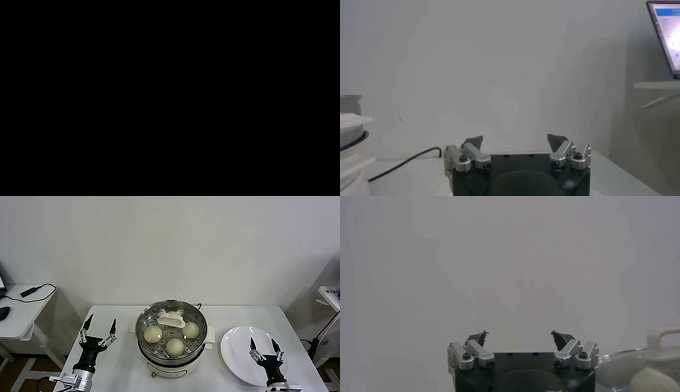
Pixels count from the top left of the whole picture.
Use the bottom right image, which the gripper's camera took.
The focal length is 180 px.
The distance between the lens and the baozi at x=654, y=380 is 318 mm.
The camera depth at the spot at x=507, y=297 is 455 mm.
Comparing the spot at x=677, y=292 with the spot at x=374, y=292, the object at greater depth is the spot at x=677, y=292.
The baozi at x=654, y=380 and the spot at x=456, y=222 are 532 mm apart.
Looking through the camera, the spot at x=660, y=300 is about 531 mm away.
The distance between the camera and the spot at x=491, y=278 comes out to 449 mm.
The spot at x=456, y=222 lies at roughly 437 mm from the camera.
